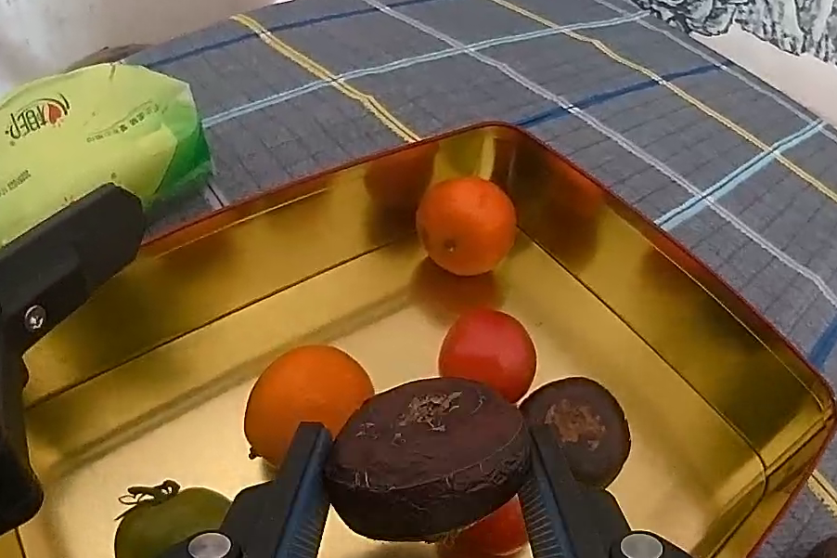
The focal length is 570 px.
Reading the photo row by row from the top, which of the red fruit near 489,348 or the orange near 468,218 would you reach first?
The orange

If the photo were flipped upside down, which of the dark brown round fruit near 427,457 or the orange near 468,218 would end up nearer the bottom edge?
The orange

